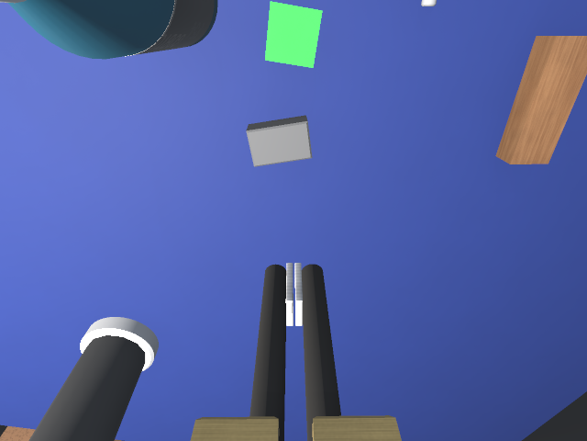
Question: What distance is the block near (279, 141) from the camera at in inches?
Answer: 10.5in

Question: Looking at this photo, what's the depth of the spot at (309, 151) in inches?
Answer: 10.8in

Question: Camera distance of the spot at (44, 96) in inches?
Answer: 10.5in

Question: Along the viewing direction, how far away is the cube near (293, 34) in inches?
Answer: 8.7in

Question: What is the depth value of the spot at (253, 340) in inches?
Answer: 16.9in

Question: Please report the distance between the lens and the spot at (160, 342). Use inches.
Answer: 16.7in

Question: The spot at (520, 119) closer than 25in to the lens?
Answer: yes

